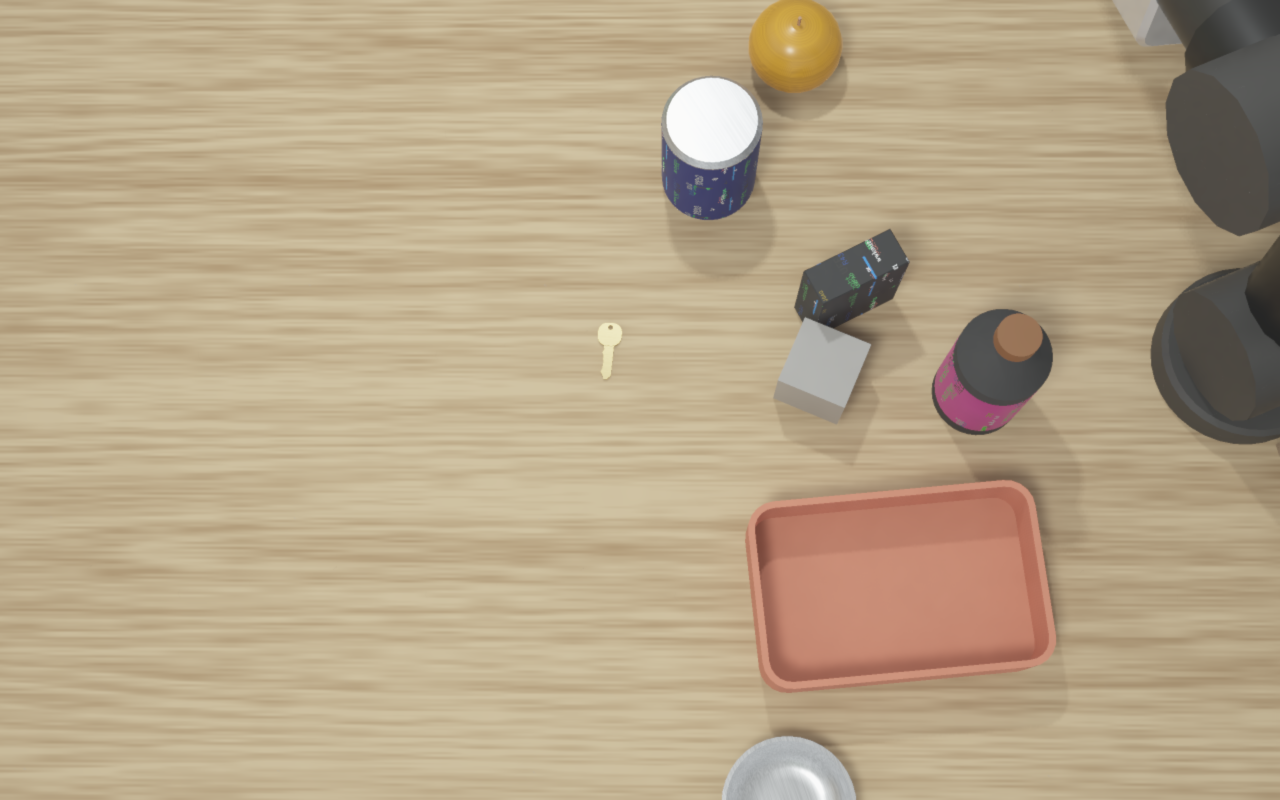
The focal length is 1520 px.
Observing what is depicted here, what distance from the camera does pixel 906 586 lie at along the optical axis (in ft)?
3.68

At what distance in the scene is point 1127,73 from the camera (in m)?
1.23

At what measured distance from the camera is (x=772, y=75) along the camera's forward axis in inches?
46.63

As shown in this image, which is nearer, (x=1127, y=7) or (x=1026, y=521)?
(x=1127, y=7)

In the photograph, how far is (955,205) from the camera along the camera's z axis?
120.0 cm

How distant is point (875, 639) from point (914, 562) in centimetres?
6.5

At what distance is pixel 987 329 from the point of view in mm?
1043

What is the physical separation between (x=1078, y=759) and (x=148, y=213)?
0.82 metres

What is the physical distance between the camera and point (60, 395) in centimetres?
117.4

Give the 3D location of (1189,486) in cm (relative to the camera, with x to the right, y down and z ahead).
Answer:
(41.3, 6.5, 114.1)

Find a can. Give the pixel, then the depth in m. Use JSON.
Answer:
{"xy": [710, 147], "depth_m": 1.098}

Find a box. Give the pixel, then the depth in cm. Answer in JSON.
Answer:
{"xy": [852, 281], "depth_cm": 109.5}

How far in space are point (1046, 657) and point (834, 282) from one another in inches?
11.97

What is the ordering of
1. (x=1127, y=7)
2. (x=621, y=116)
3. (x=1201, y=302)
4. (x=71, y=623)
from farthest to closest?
(x=621, y=116)
(x=71, y=623)
(x=1201, y=302)
(x=1127, y=7)

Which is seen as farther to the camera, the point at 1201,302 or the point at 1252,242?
the point at 1252,242

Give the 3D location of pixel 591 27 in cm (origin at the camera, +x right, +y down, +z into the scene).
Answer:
(-4.0, -30.5, 124.5)

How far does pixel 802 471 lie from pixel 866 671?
0.16 meters

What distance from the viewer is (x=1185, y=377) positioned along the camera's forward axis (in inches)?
44.32

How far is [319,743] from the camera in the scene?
43.50 inches
